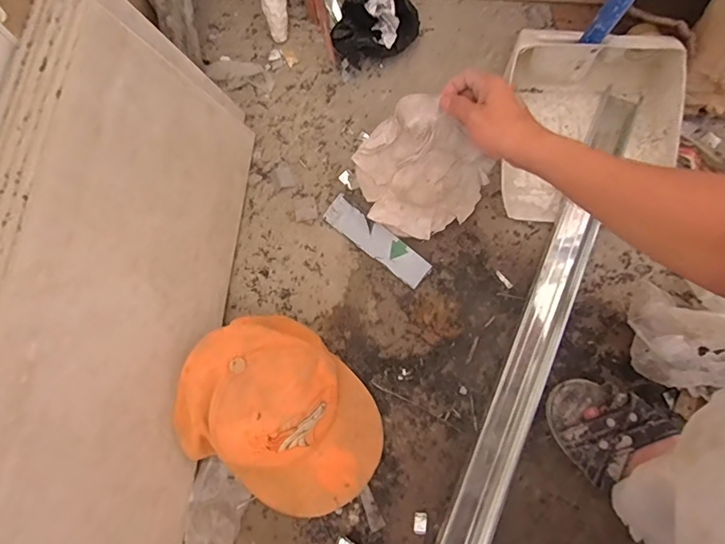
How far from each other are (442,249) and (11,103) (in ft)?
1.614

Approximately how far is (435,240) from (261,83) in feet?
1.151

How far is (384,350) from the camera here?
0.607 metres

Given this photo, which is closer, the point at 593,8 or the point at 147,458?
the point at 147,458

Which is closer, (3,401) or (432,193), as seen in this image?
(3,401)

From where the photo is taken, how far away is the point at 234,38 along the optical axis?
72.6cm

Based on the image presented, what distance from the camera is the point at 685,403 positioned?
22.20 inches

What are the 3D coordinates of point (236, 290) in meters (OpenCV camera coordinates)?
(-0.168, 0.024, 0.624)

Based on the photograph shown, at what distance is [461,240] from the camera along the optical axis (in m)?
0.637

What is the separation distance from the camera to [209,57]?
72.6cm

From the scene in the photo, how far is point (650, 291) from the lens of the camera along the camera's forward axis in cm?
56.4

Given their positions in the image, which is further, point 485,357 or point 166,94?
point 485,357

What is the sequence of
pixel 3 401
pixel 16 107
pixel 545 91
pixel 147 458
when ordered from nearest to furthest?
pixel 3 401 → pixel 16 107 → pixel 147 458 → pixel 545 91

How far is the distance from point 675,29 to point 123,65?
0.655m

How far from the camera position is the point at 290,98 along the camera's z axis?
2.288ft

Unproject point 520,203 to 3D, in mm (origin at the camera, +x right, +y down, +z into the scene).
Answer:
(213, -92, 634)

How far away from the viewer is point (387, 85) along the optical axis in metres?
0.696

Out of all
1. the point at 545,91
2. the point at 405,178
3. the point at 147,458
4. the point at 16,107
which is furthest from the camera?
the point at 545,91

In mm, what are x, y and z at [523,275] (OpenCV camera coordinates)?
(212, 5, 619)

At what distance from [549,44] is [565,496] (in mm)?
561

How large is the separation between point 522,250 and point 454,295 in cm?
11.0

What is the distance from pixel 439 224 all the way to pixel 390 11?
0.971 ft

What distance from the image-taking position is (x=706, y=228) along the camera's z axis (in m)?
0.352
